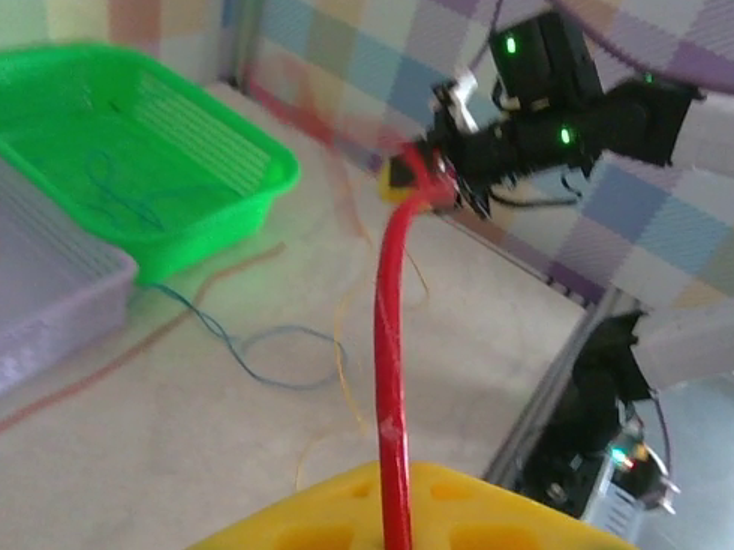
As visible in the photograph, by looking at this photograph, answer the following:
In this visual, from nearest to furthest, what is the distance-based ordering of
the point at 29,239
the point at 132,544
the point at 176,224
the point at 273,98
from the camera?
the point at 132,544
the point at 29,239
the point at 176,224
the point at 273,98

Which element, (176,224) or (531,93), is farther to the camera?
(176,224)

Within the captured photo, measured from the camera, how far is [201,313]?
24.50 inches

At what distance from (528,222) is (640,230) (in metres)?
0.163

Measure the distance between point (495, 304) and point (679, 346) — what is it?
292mm

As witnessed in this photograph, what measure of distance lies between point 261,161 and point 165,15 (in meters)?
0.338

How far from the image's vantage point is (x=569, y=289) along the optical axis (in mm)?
854

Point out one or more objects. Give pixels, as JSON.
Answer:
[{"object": "red cable", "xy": [393, 343]}]

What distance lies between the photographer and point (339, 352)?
24.81 inches

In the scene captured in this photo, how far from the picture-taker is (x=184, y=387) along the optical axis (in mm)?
552

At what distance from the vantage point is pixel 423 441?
57.1 cm

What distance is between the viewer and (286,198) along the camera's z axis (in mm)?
811

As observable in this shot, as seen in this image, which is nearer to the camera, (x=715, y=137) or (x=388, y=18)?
(x=715, y=137)

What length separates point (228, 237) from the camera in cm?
68.2

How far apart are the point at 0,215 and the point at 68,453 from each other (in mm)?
306

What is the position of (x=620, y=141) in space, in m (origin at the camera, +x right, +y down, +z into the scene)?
(0.192, -0.101, 0.434)

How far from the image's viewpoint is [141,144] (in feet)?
2.650

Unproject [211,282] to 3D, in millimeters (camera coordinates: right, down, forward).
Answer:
(-170, 8, 660)
